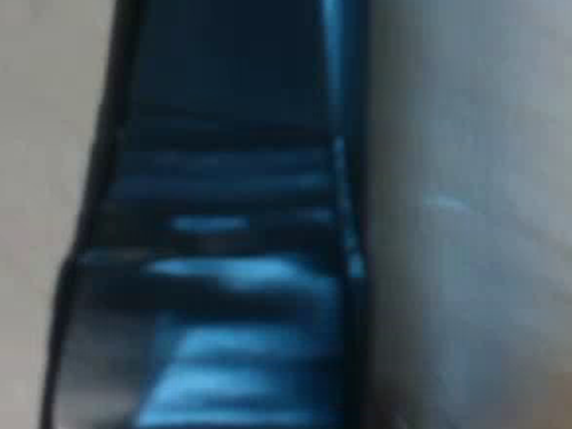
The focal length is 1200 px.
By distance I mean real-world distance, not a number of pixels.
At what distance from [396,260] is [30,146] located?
0.147 ft

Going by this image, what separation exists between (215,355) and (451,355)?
0.134ft

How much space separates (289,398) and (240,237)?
0.014 m

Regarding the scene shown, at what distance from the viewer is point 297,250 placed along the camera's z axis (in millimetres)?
99

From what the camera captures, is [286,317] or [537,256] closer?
[286,317]

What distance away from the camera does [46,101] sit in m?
0.143

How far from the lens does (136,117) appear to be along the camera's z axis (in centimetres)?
10.3

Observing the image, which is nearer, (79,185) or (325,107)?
(325,107)

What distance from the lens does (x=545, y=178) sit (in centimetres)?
13.4

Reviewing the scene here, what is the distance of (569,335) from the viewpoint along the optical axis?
12.9cm

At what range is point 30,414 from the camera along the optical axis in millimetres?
134

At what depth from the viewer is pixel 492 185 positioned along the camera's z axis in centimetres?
13.4

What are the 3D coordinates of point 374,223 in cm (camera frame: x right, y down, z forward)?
(1.0, 0.1, 13.3)

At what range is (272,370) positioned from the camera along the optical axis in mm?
96

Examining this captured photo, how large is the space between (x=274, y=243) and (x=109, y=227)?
0.045 feet

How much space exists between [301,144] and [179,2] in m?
0.017

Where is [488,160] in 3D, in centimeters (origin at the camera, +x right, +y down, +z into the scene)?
(2.3, -0.6, 13.5)

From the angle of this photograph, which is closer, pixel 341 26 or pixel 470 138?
pixel 341 26

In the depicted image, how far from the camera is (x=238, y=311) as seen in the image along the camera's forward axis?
0.320ft

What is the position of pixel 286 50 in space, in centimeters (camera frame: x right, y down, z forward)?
(0.0, -1.4, 10.4)
